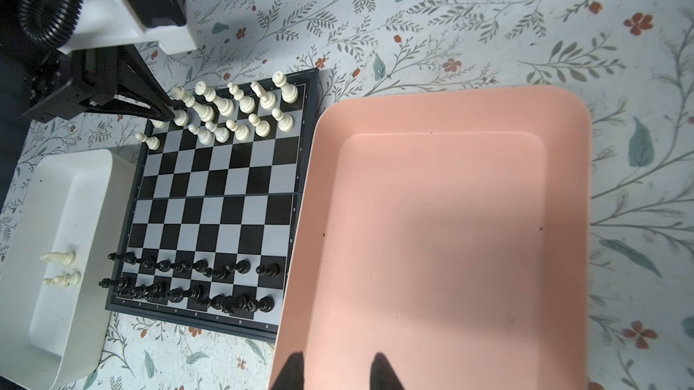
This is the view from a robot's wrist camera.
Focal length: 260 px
Taken left-right from the claw, the salmon-pink plastic tray seen at (440,236) is located 8.5 cm to the right.
Ignoring sideways offset, the salmon-pink plastic tray seen at (440,236) is ahead of the fingertips along the gripper's axis by 11.7 cm.
